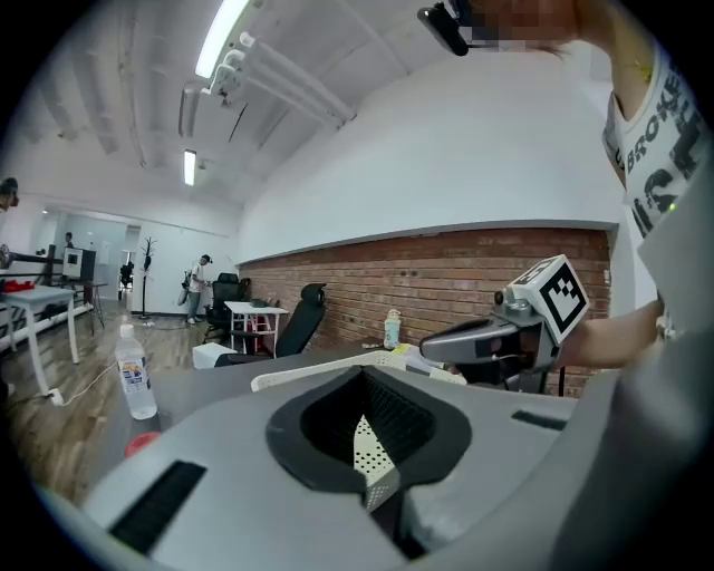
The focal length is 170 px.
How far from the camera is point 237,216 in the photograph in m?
3.859

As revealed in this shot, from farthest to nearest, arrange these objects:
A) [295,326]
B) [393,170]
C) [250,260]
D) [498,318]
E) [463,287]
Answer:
[250,260] → [295,326] → [393,170] → [463,287] → [498,318]

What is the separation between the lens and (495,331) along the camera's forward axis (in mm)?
144

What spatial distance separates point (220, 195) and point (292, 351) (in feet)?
16.024

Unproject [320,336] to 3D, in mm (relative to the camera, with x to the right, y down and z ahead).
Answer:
(-340, 486, 1491)

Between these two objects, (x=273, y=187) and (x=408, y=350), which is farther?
(x=273, y=187)

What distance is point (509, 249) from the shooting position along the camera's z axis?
2.179ft

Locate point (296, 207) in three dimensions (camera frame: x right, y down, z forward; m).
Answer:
(-0.707, -0.870, 1.781)

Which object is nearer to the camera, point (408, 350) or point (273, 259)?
point (408, 350)

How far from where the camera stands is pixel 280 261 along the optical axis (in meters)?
2.181

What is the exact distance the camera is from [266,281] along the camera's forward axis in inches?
97.61

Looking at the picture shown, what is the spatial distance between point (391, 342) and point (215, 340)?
9.122ft

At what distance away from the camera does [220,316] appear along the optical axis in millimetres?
2166

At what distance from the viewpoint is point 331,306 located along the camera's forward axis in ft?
4.694

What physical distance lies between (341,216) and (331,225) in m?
0.121

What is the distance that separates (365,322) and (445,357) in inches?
41.05

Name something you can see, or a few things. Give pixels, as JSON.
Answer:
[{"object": "bottle", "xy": [134, 375]}]

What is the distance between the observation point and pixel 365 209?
1.107 m
